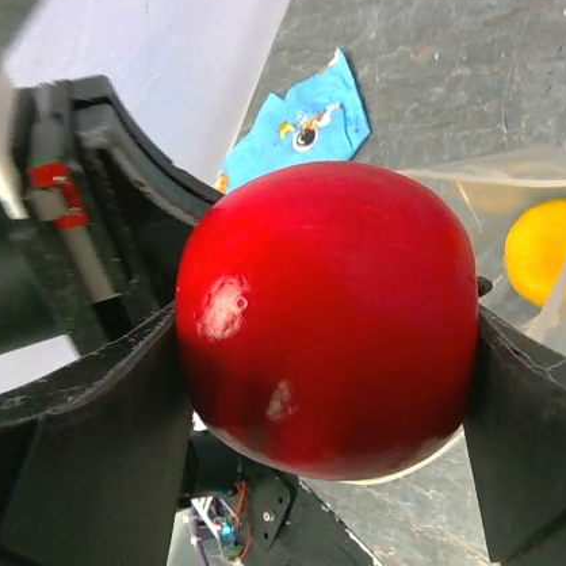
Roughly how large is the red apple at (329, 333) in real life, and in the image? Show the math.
Physical size ≈ 6.6 cm
Endpoints: (329, 163), (329, 480)
Size in the image = 480 - 163 = 317 px
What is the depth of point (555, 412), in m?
0.075
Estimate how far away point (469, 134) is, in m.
0.472
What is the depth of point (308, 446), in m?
0.103
